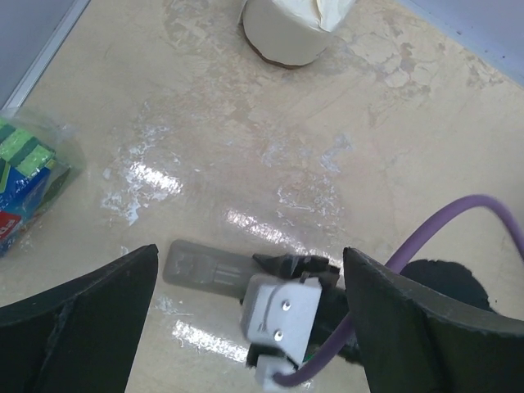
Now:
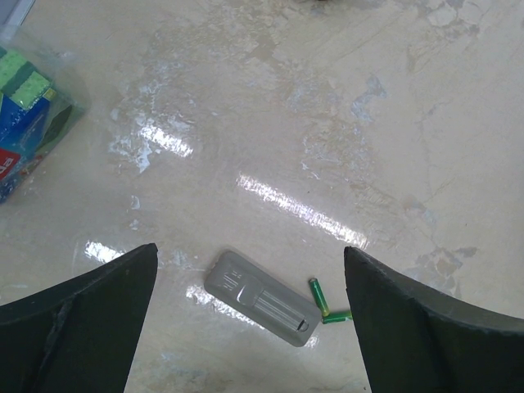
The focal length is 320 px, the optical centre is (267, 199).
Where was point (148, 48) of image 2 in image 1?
[138, 115]
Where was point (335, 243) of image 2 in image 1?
hidden
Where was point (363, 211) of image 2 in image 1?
[335, 253]
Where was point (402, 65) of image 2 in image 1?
[364, 121]
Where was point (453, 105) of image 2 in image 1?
[413, 154]
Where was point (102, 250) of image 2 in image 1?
hidden
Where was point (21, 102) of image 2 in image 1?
[25, 171]
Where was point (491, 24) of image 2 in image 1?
[440, 85]
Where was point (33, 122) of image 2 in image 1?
[34, 187]
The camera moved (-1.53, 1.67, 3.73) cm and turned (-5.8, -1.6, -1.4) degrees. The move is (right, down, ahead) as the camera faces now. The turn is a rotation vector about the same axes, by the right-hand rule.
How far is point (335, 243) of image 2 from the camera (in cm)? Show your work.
Same point in image 1: hidden, so can't triangulate
Estimated depth ≈ 37.2 cm
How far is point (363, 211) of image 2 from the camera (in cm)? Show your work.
Same point in image 1: (335, 253)
Lens distortion: small
With the camera's turn undone = (335, 253) rotated by (5.8, 1.6, 1.4) degrees = (343, 222)
Disparity in x = 343 − 363 = -20 px
Pixels from centre = 343 − 267 = 76 px
Depth = (focal length × move right − pixels from centre × move ahead) / disparity = (320 × (-1.53) − 76 × 3.73) / (-20) = (-489.6 − 283.48) / (-20) = -773.08 / (-20) = 38.7 cm
